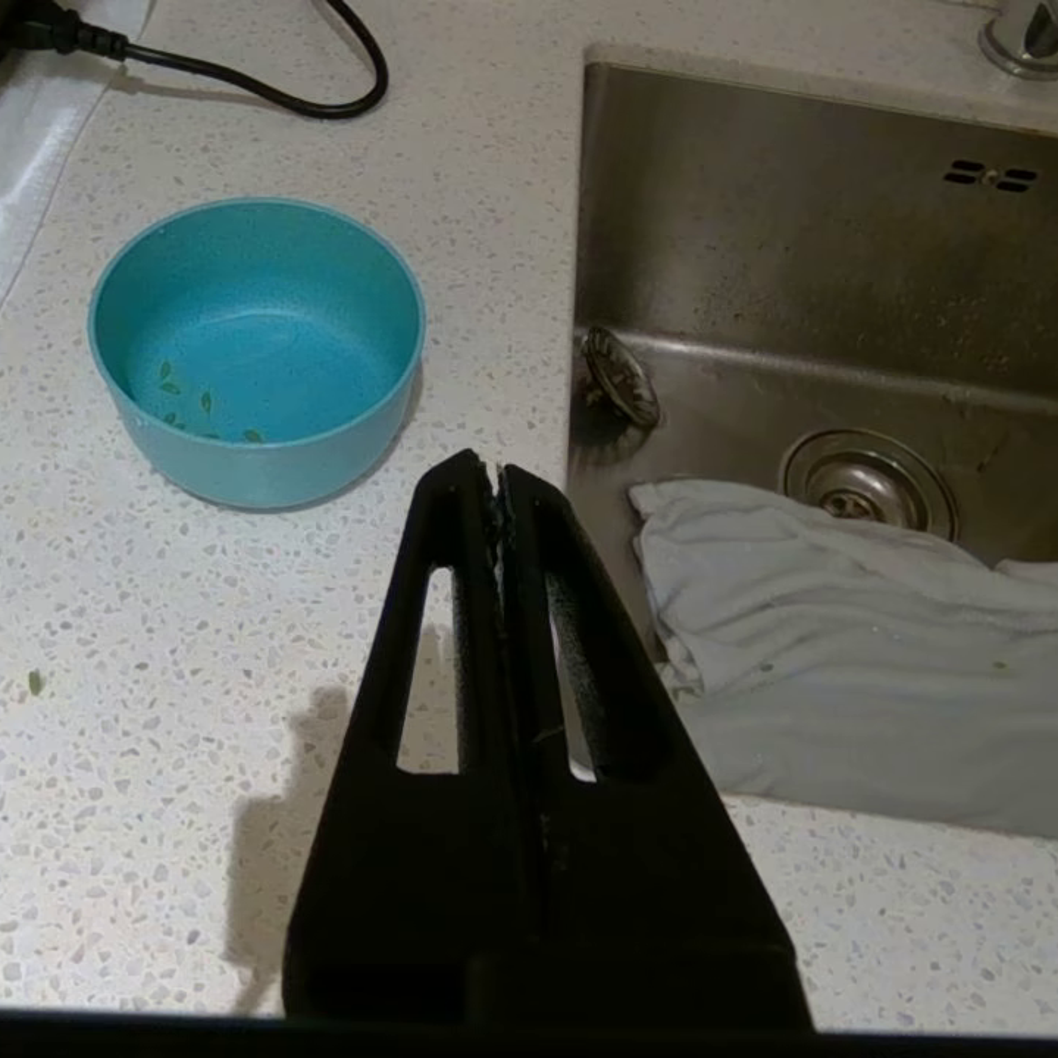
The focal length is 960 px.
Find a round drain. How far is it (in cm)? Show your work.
Position in the image: (858, 475)
Endpoints: (784, 460), (950, 494)
Size in the image = sqrt((950 - 784)^2 + (494 - 460)^2) = 169 px
Actual size: about 11.5 cm
Distance from the camera = focal length * actual size / size in the image = 960 * 11.5 / 169 = 65.3 cm
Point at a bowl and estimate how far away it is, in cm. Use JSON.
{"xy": [257, 306], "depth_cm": 36.8}
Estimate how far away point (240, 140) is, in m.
0.434
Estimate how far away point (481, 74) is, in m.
0.471
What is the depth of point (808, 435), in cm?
65.3
